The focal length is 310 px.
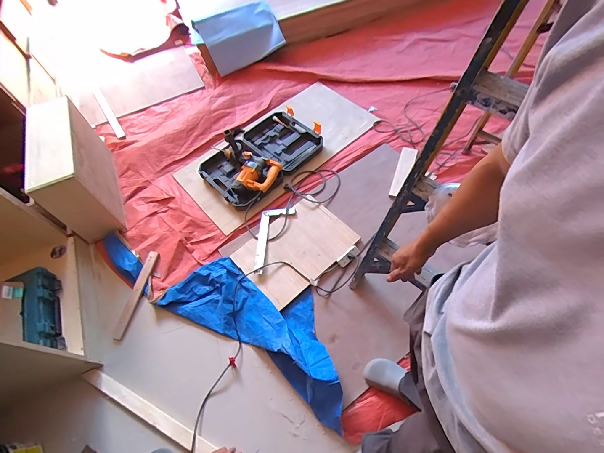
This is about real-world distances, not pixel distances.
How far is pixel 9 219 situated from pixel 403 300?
1574mm

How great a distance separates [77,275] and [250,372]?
0.895m

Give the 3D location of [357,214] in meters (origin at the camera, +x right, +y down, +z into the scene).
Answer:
(0.272, -0.056, 1.501)

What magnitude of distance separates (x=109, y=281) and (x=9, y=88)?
1.151 meters

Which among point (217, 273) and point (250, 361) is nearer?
point (250, 361)

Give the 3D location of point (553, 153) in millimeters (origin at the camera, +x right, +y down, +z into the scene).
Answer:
(169, -49, 207)

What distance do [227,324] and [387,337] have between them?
2.093 feet

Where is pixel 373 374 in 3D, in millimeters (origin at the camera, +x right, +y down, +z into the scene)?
(251, 520, 1079)

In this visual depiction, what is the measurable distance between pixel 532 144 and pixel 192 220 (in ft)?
4.768

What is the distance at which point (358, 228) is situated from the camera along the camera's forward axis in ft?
4.709

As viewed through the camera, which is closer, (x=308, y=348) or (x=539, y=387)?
(x=539, y=387)

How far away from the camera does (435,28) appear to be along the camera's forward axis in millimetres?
2065

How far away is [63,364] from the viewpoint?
115.5 cm

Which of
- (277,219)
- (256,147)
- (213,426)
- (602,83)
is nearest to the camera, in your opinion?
(602,83)

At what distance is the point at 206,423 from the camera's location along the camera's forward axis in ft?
3.516

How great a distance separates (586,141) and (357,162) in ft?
4.863

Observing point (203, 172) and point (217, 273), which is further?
point (203, 172)

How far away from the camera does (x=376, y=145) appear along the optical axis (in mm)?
1672

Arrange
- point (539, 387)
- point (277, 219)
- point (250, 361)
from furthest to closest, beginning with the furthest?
point (277, 219) > point (250, 361) > point (539, 387)

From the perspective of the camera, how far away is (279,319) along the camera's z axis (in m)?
1.196

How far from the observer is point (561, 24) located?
22.5 centimetres

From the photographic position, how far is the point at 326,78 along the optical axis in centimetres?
201.6

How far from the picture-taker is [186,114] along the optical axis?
189.5 centimetres
